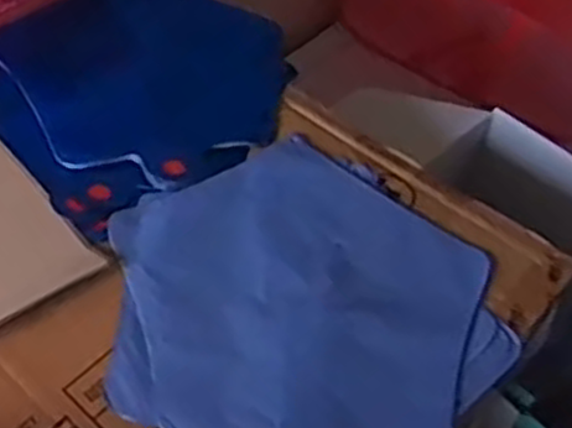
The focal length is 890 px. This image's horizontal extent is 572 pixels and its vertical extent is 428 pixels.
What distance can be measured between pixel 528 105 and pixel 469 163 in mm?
695

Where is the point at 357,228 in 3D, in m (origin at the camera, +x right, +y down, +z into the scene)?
(0.049, 0.009, 0.646)

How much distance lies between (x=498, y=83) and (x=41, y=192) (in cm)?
111.8

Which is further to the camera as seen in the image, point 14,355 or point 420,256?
point 420,256

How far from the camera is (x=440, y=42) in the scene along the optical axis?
153.9 centimetres

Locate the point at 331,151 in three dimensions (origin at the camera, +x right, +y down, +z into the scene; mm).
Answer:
(34, -48, 693)

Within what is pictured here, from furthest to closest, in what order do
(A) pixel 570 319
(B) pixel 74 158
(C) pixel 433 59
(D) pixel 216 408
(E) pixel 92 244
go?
(C) pixel 433 59, (A) pixel 570 319, (B) pixel 74 158, (E) pixel 92 244, (D) pixel 216 408

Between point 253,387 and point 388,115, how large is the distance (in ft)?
1.659

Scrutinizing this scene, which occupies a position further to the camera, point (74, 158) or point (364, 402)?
point (74, 158)

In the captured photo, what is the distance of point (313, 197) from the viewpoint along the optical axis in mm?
658

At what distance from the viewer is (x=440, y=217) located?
666mm

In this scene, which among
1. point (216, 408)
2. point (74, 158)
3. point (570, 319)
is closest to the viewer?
point (216, 408)

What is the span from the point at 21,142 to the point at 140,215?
121 mm

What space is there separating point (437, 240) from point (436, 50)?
961 millimetres

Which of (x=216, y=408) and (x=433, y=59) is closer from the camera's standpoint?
(x=216, y=408)

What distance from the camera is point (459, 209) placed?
2.219ft

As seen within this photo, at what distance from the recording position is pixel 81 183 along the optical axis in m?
0.617

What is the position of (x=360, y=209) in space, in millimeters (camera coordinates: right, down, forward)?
(53, -4, 661)

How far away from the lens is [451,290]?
613mm

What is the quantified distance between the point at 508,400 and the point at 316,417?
0.721ft

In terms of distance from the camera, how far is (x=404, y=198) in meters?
0.675

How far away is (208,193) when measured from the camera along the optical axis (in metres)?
0.634

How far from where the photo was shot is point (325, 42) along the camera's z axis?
5.191 ft
